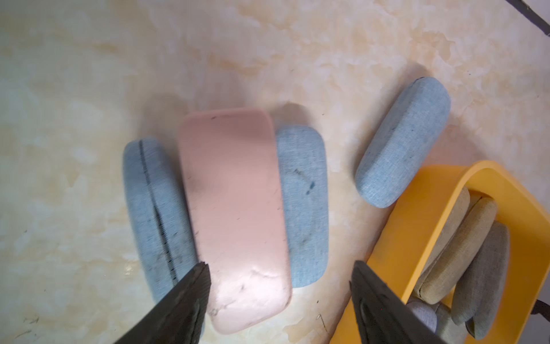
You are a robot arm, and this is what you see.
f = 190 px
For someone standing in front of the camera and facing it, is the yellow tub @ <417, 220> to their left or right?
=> Left.
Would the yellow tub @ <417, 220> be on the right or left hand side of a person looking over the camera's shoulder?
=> Right.
